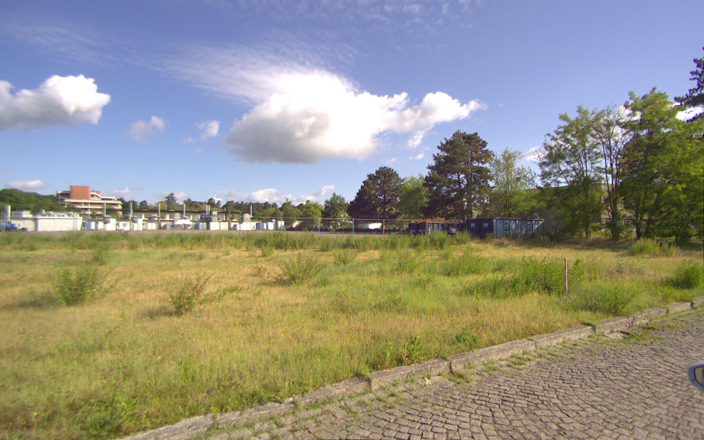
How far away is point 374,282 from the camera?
837 centimetres

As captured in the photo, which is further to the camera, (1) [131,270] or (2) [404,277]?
(1) [131,270]

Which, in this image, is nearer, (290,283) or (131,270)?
(290,283)

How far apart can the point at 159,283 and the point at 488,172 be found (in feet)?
196

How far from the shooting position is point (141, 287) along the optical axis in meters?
8.06

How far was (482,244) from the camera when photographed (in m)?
21.5

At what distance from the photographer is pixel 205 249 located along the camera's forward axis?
58.3 ft

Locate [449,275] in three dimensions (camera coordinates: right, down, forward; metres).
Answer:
(2.45, 1.31, 9.35)

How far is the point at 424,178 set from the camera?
68390mm

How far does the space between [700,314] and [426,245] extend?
1106 centimetres

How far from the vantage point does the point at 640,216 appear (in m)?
23.5

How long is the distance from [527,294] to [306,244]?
528 inches

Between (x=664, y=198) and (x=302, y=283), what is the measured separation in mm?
23724

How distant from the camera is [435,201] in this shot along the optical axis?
65.5 metres

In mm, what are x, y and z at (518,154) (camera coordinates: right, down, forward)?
(27713, -11037, 61090)

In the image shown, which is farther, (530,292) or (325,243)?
(325,243)

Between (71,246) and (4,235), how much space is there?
14.2 feet

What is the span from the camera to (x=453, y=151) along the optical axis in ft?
225

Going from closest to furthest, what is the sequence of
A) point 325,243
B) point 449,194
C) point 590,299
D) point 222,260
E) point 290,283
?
point 590,299 < point 290,283 < point 222,260 < point 325,243 < point 449,194

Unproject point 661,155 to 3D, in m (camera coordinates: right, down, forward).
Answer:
(19.06, -4.00, 22.40)

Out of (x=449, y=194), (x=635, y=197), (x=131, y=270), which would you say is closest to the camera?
(x=131, y=270)

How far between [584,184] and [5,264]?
34218 millimetres

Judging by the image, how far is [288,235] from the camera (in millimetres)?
19363
